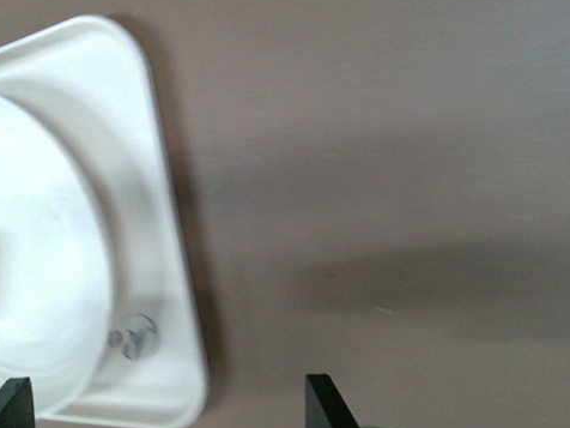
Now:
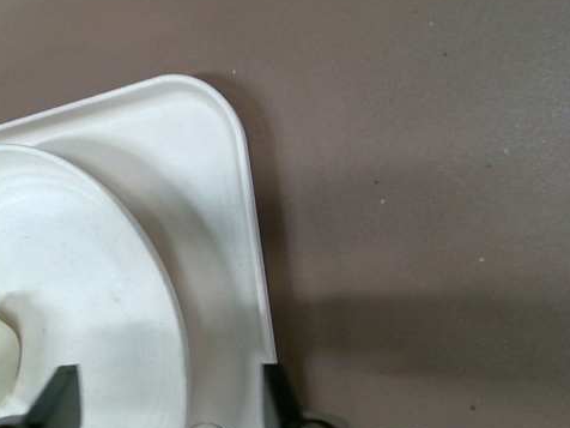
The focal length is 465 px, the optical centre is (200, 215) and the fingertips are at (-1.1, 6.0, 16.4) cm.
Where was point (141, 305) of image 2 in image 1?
[75, 218]
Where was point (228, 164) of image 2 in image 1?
[137, 93]
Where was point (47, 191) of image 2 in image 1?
out of view
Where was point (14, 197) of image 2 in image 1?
out of view
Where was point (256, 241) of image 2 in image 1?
[164, 157]
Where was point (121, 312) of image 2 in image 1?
[59, 226]
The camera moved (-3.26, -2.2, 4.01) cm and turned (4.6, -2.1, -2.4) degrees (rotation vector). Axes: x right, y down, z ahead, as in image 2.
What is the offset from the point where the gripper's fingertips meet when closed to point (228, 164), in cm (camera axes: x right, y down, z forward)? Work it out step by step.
In image 1: (137, 93)
Lens distortion: small
Without the rotation = (137, 93) rotated by (-4.6, 2.1, 2.4) degrees = (160, 130)
Parallax in x = 160 - 228 = -68 px
Pixels from centre = 160 - 200 = -40 px
Depth = (focal length * move right - pixels from centre * move ahead) / parallax = (465 * (-3.26) - (-40) * 4.01) / (-68) = (-1515.9 - (-160.4)) / (-68) = -1355.5 / (-68) = 19.9 cm
Right of the camera = (x - centre x) * depth / focal length = (228 - 200) * 19.9 / 465 = 1.2 cm
Down from the camera = (y - centre y) * depth / focal length = (164 - 215) * 19.9 / 465 = -2.2 cm
From the fingertips = (right, down, depth) - fingertips = (1.2, -2.2, 19.9) - (-1.1, 6.0, 16.4) = (2.3, -8.2, 3.5) cm
Between the fingers? no
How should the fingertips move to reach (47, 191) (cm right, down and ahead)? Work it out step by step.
In image 1: out of view, so can't triangulate
Depth by eye: about 23.6 cm
Right of the camera = (x - centre x) * depth / focal length = (47 - 200) * 23.6 / 465 = -7.8 cm
Down from the camera = (y - centre y) * depth / focal length = (191 - 215) * 23.6 / 465 = -1.2 cm
From the fingertips = (right, down, depth) - fingertips = (-7.8, -1.2, 23.6) - (-1.1, 6.0, 16.4) = (-6.7, -7.2, 7.2) cm
Between the fingers? no
